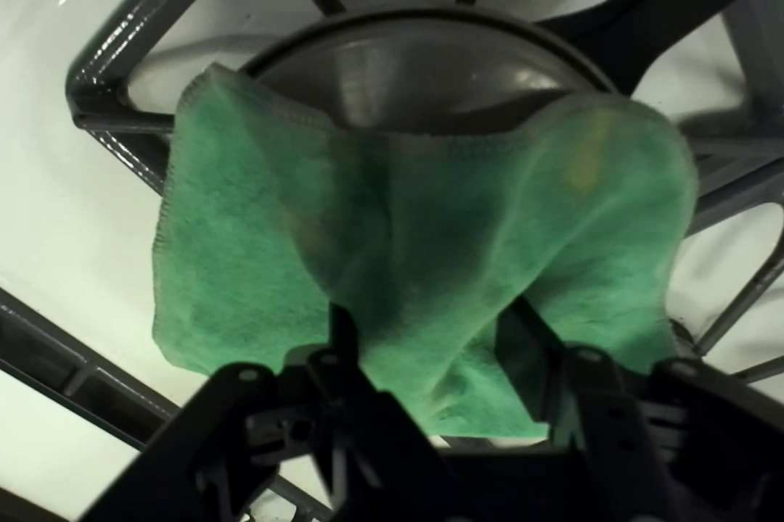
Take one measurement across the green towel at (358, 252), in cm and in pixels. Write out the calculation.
Actual size ≈ 15.1 cm
Edges: (156, 237), (668, 275)
Apparent size = √((668 - 156)² + (275 - 237)²) = 513 px
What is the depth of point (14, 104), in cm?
26.5
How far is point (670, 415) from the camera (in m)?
0.11
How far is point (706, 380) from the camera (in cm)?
11.3
